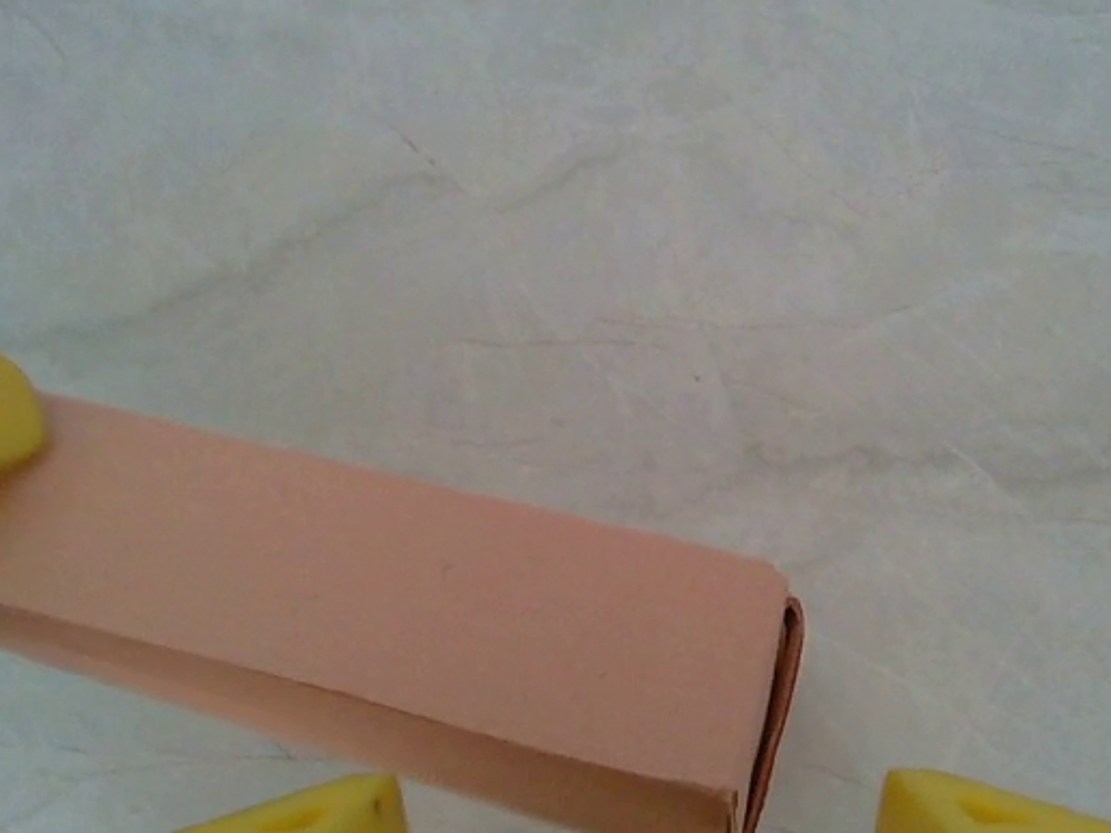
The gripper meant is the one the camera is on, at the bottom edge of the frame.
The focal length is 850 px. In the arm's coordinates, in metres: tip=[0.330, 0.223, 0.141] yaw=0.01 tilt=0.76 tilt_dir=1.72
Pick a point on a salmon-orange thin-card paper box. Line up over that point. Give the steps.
Salmon-orange thin-card paper box: pixel (585, 676)
Where the gripper would land: (706, 778)
Offset right in the image ≈ -0.010 m
Offset up in the image ≈ 0.017 m
Image right, in the arm's axes = (cos(yaw), sin(yaw)) = (cos(0.01), sin(0.01)) = (1.000, 0.010)
Image up, in the arm's axes = (-sin(yaw), cos(yaw)) = (-0.010, 1.000)
Move = offset right × image right + offset up × image up = -0.010 × (1.000, 0.010) + 0.017 × (-0.010, 1.000) = (-0.010, 0.017) m
Target = tip + move = (0.330, 0.223) + (-0.010, 0.017) = (0.320, 0.240) m
Length of the move = √((-0.010)² + 0.017²) = 0.01972 m
Lined up before moving (within 0.02 m)? 0.01972 < 0.02, so yes
